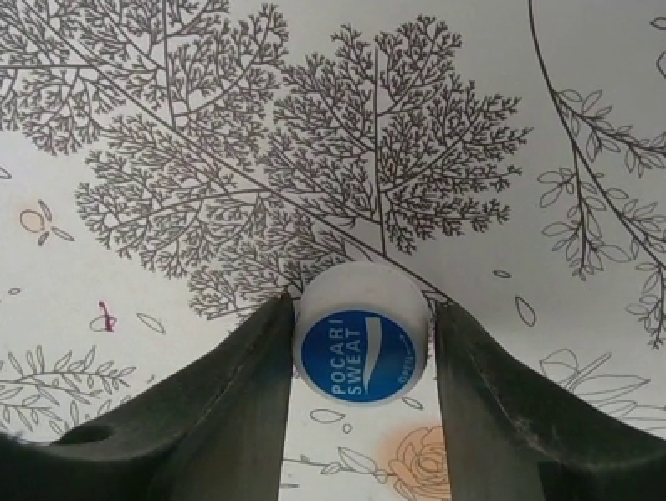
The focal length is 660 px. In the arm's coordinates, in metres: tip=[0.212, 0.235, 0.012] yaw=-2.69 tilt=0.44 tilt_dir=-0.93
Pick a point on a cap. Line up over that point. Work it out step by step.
Cap: at (360, 349)
Where the gripper would land: (363, 315)
Error right in the picture ≈ 0.001 m
Error up in the picture ≈ 0.002 m
Picture right, in the arm's axes = (cos(yaw), sin(yaw)) = (cos(-2.69), sin(-2.69)) = (-0.900, -0.436)
Picture up, in the arm's axes = (-sin(yaw), cos(yaw)) = (0.436, -0.900)
Move = error right · picture right + error up · picture up = 0.001 · (-0.900, -0.436) + 0.002 · (0.436, -0.900) = (0.000, -0.002) m
Target = tip + move = (0.212, 0.235) + (0.000, -0.002) = (0.212, 0.233) m
Length of the move = √(0.000² + (-0.002)²) = 0.002 m
Lined up before the move (within 0.02 m)? 0.002 < 0.02, so yes
